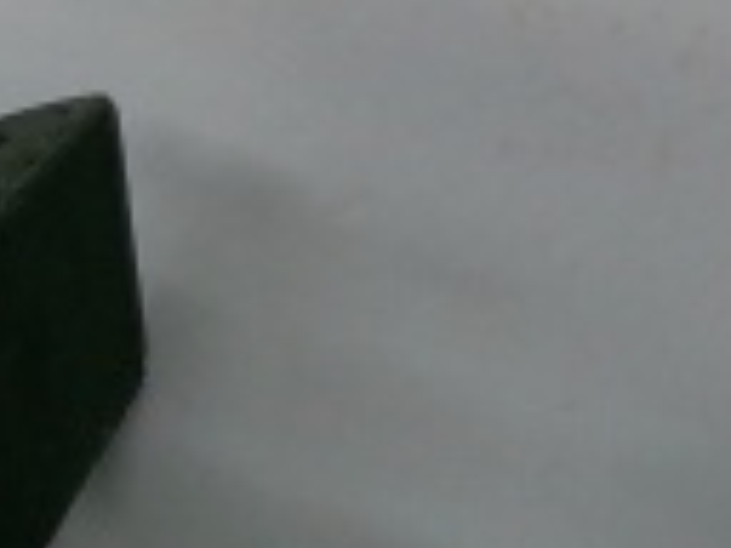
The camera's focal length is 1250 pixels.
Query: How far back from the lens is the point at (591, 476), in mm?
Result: Roughly 97mm.
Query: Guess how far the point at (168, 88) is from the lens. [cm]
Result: Depth: 11.3cm.
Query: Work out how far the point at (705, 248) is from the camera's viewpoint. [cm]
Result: Somewhere near 10.2cm.
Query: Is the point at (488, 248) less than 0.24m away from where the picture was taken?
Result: Yes
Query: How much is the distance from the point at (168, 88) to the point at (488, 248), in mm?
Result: The distance is about 33mm.
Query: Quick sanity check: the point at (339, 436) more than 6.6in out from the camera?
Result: No
